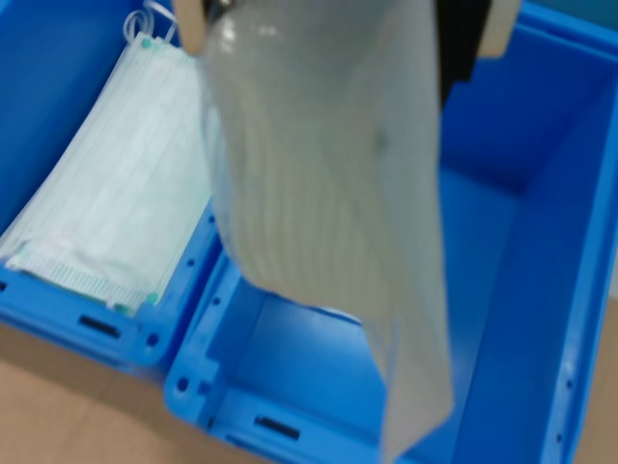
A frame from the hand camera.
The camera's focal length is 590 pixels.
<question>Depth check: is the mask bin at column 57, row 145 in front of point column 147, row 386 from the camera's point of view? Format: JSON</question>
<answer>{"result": false}</answer>
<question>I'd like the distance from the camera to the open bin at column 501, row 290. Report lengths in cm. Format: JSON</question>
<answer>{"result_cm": 35.3}</answer>
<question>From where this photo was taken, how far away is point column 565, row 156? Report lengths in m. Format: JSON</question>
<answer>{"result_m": 0.345}</answer>
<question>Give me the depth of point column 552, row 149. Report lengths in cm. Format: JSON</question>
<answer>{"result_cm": 36.9}</answer>
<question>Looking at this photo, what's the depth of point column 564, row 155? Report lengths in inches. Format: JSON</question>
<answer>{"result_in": 13.7}</answer>
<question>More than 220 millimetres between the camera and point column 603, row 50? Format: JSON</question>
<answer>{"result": true}</answer>
